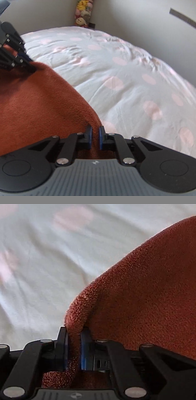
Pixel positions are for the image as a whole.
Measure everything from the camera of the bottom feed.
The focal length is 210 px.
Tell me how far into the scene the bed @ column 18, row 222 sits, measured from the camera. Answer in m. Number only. 0.343
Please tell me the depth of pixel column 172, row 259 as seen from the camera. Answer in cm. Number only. 20.2
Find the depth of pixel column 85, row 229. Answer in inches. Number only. 11.9
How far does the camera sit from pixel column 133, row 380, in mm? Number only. 71
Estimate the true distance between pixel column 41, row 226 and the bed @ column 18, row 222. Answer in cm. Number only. 5.7
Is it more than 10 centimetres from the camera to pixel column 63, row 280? yes
